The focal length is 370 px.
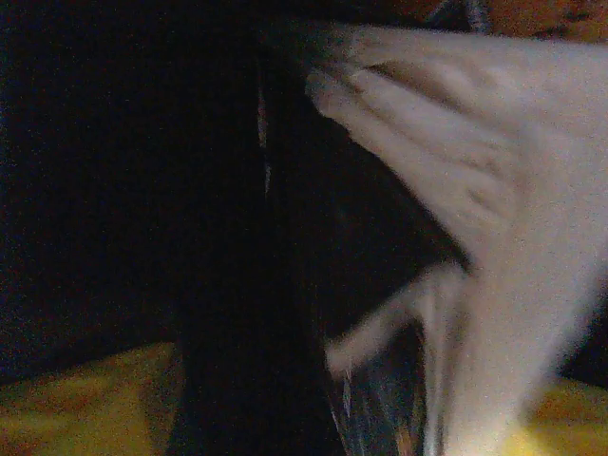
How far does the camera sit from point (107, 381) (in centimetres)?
7.1

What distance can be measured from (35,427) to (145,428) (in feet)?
0.073

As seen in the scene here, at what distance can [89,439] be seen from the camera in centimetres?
5.8

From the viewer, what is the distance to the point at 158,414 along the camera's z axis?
83 millimetres

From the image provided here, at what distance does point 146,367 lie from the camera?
78mm

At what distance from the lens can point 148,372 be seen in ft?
0.254

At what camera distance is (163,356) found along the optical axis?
0.085 m

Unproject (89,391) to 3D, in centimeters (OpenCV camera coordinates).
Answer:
(-4.0, 3.2, 7.1)

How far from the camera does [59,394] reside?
71 millimetres

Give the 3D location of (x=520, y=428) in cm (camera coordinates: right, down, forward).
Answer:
(3.5, 3.3, 5.9)

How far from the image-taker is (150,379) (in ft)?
0.256

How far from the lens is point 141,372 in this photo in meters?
0.076

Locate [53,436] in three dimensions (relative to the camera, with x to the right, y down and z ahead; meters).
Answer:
(-0.038, 0.032, 0.056)
